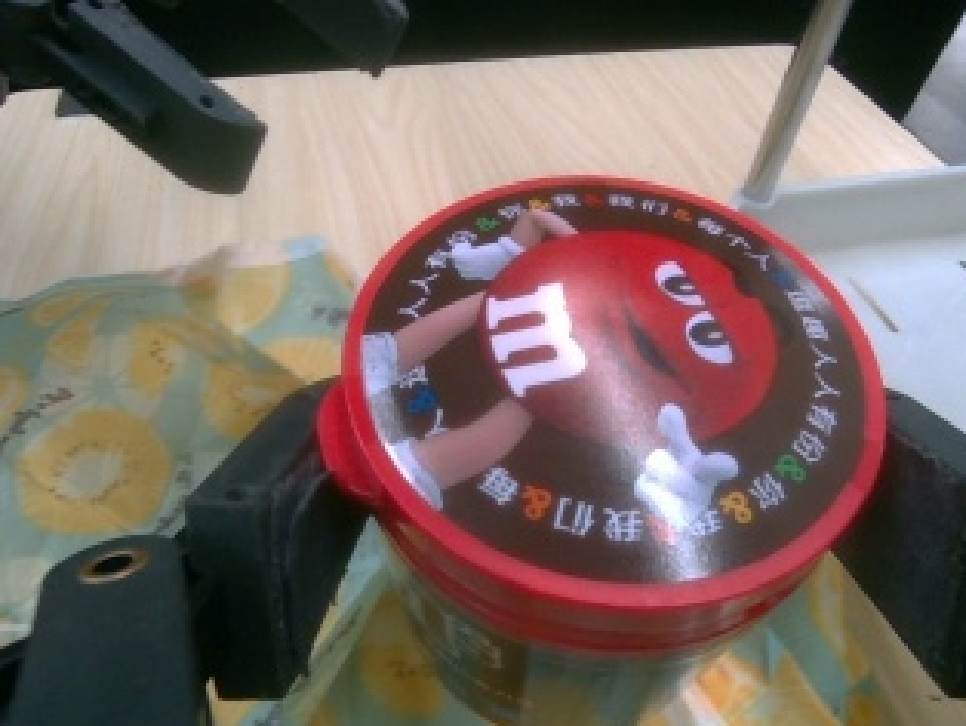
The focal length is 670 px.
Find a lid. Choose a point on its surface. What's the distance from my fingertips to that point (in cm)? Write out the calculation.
Where the fingertips would meet: pixel (581, 407), depth ≈ 11.2 cm
Lid: pixel (613, 386), depth ≈ 6.3 cm
Forward = object depth − fingertip depth = 6.3 − 11.2 = -4.9 cm
Right of the fingertips ≈ -0.1 cm
Down from the fingertips ≈ -0.5 cm
Distance = √(forward² + right² + down²) = √((-4.9)² + (-0.1)² + (-0.5)²) = 4.9 cm
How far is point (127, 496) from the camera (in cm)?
23.9
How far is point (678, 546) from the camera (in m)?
0.055
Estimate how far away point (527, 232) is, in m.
0.076
